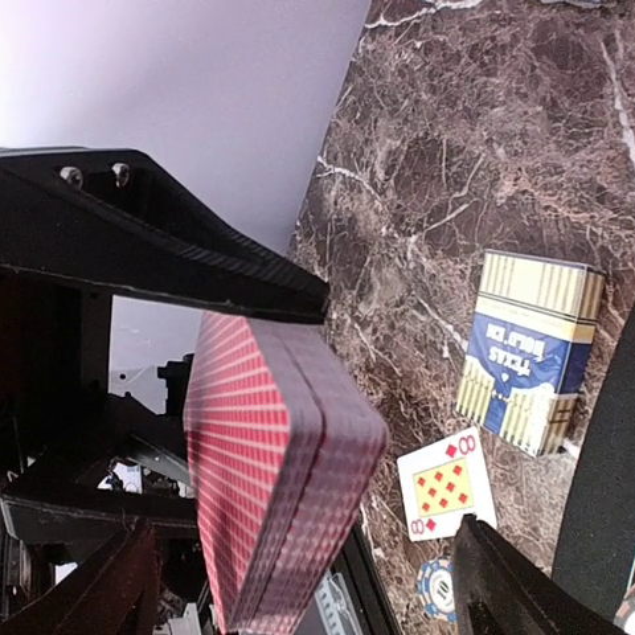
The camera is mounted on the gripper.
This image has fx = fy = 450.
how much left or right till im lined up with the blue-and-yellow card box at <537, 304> 10.7 centimetres to the right
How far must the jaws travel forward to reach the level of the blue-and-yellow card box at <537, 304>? about 11.3 centimetres
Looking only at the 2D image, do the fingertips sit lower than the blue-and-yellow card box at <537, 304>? yes
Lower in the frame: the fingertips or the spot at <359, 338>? the fingertips
